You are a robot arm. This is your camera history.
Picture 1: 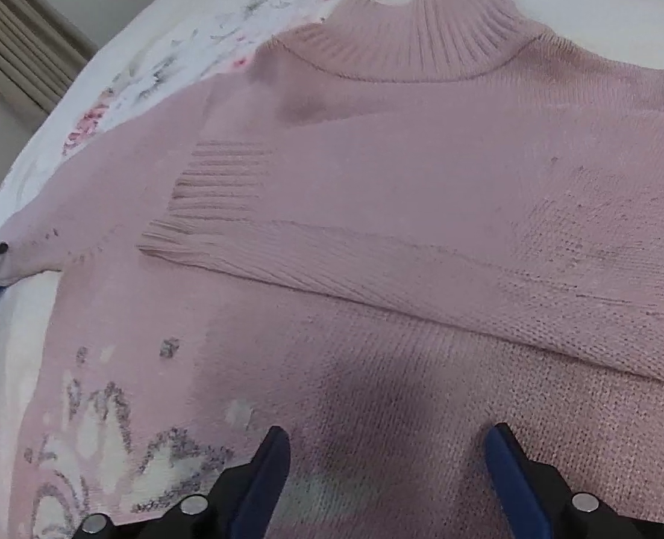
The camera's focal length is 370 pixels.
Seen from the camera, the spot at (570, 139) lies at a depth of 133 mm.
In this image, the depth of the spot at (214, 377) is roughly 148 mm.
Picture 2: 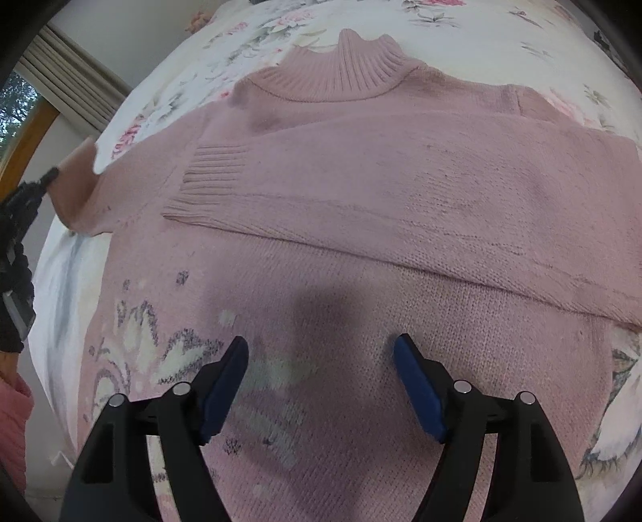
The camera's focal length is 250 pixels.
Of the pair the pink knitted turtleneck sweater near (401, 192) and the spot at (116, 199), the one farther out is the spot at (116, 199).
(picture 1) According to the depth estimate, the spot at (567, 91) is 147 mm from the camera.
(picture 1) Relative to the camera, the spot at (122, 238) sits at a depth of 223 mm.
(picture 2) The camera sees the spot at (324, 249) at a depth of 137 mm.
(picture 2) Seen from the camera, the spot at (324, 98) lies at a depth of 181 mm.
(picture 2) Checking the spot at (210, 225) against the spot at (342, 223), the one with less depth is the spot at (342, 223).
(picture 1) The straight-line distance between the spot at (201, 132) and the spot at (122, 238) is 91 mm.
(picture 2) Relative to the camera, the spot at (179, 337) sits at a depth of 147 mm.
